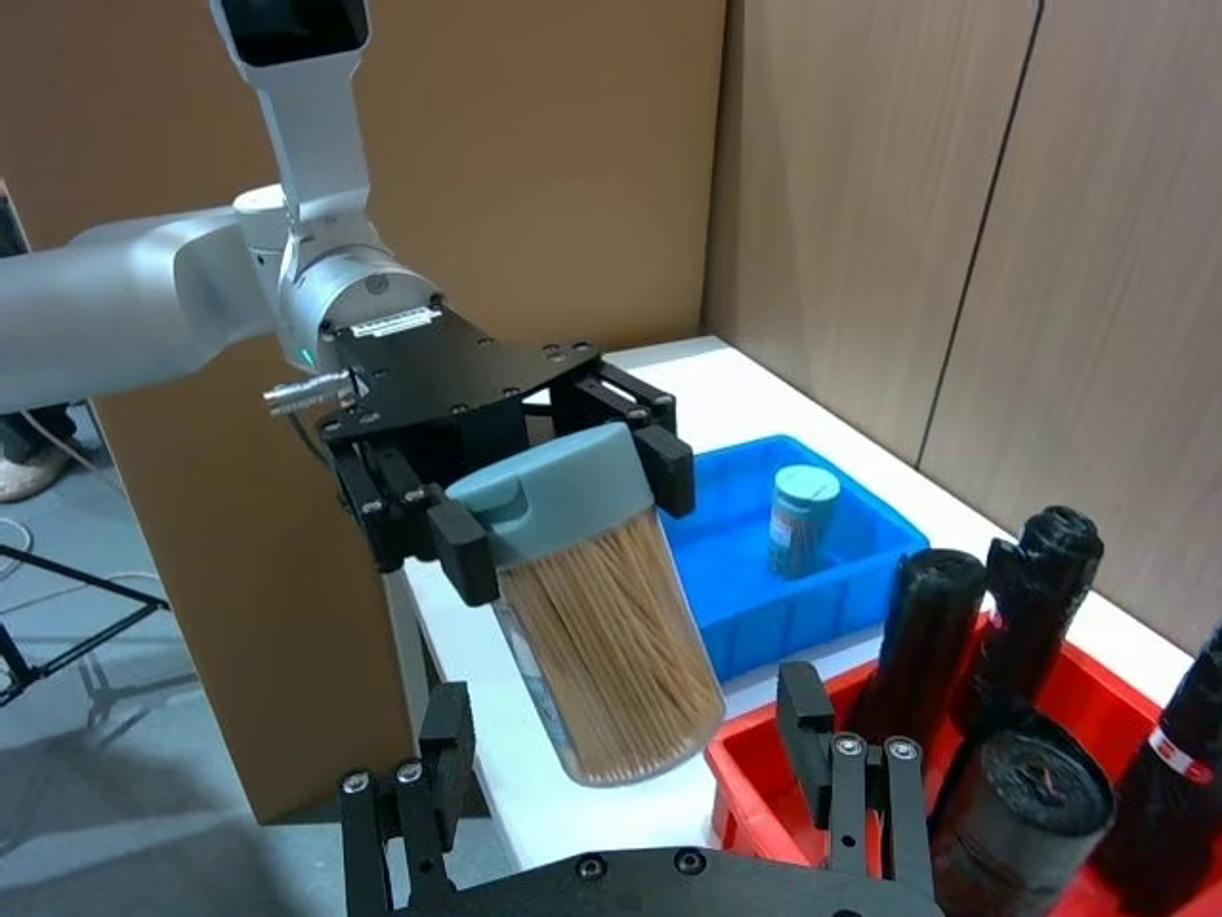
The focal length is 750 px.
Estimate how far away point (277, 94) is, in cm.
23.4
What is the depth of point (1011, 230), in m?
0.601
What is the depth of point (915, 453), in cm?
74.5
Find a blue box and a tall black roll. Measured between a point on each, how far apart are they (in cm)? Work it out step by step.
Blue box: at (757, 616), depth ≈ 48.6 cm
Tall black roll: at (940, 583), depth ≈ 35.4 cm
Offset across the image ≈ 7.4 cm
Depth offset = 48.6 - 35.4 = 13.2 cm
Straight-line distance = √(offset across the image² + depth offset²) = √(7.4² + 13.2²) = 15.1 cm
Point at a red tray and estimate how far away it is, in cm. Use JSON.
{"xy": [760, 820], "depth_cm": 35.3}
